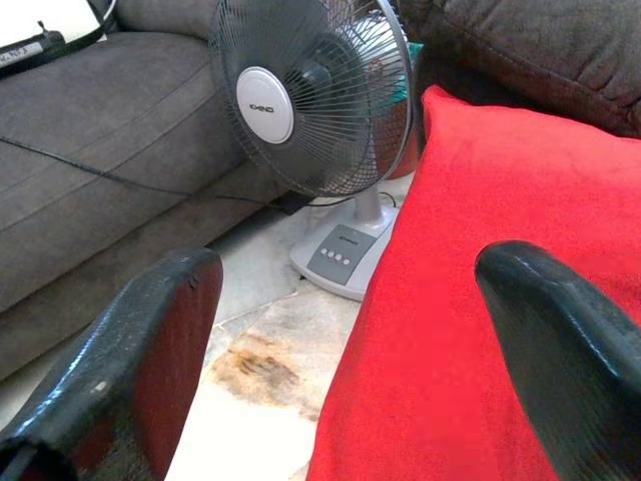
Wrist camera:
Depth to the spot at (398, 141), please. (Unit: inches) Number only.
19.8
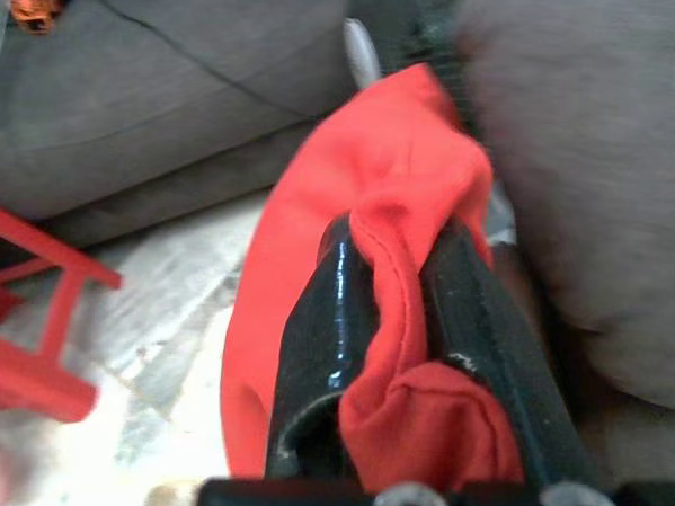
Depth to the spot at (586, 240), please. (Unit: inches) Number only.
7.7
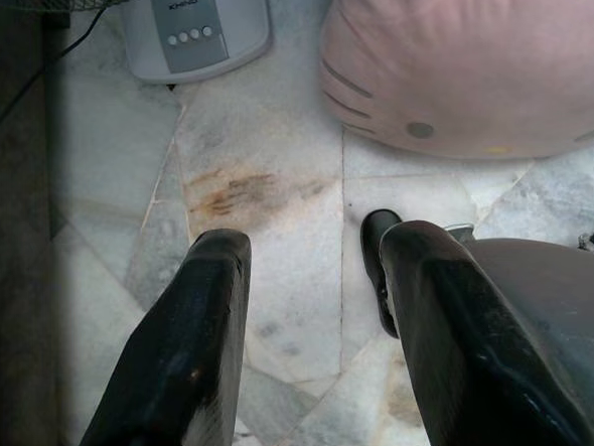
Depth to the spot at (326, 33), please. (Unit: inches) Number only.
16.2
